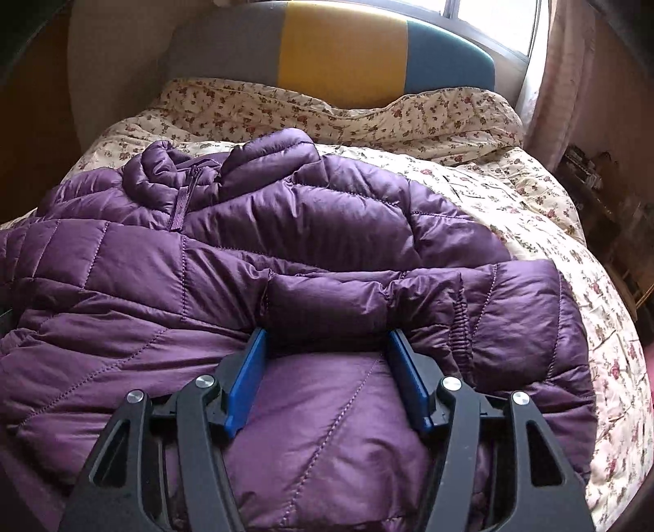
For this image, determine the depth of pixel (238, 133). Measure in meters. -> Somewhere near 0.609 m.
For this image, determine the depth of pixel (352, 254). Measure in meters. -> Somewhere near 0.131 m.
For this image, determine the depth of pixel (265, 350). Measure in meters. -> Somewhere near 0.106 m.
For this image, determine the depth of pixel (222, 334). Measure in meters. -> Somewhere near 0.102 m.
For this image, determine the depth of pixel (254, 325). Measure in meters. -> Somewhere near 0.111 m.
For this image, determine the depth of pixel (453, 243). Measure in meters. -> Somewhere near 0.137 m.
